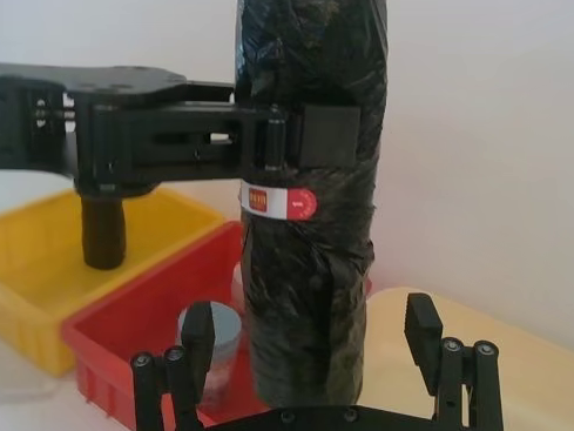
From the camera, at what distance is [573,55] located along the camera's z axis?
0.384 m

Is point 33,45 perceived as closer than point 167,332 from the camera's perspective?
No

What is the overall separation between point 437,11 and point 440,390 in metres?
0.398

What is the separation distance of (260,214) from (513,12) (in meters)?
0.361

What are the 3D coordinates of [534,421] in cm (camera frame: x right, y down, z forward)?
(23.2, 19.3, 43.0)

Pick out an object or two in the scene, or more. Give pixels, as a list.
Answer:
- red-and-white label band (278,203)

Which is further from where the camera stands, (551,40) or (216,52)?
(216,52)

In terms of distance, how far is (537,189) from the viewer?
43.3 centimetres

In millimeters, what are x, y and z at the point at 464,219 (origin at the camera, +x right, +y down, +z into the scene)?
(186, 4, 482)

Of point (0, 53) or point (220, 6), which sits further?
point (0, 53)

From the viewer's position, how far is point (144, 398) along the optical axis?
0.135m

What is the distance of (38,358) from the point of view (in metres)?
0.391

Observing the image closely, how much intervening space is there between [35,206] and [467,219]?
0.476 metres

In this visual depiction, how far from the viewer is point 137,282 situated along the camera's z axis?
42.9 cm

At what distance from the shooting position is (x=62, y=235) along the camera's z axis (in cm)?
55.9

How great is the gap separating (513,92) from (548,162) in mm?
73

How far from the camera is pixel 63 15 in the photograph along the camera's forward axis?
2.140ft

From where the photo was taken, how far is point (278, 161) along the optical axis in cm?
15.4
